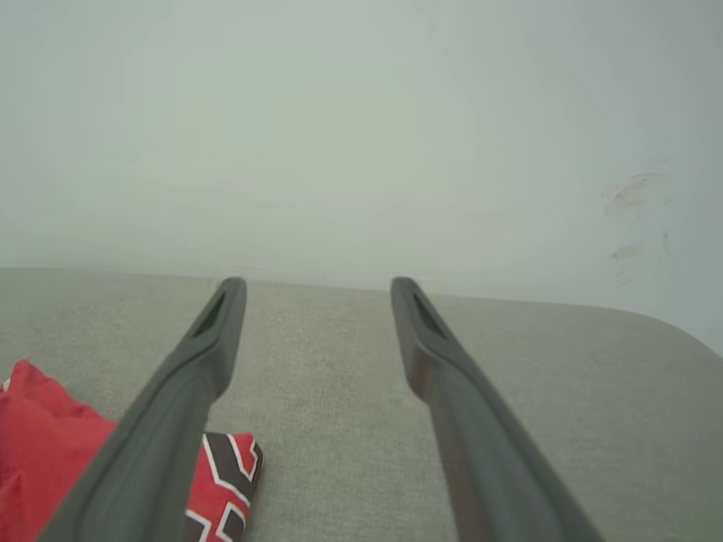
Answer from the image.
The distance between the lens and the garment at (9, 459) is nineteen centimetres.
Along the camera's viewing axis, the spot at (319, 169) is sixty centimetres out.
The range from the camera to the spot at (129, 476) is five centimetres.
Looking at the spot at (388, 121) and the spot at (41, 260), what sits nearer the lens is the spot at (388, 121).
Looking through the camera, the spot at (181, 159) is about sixty-one centimetres away.
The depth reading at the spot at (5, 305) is forty centimetres.
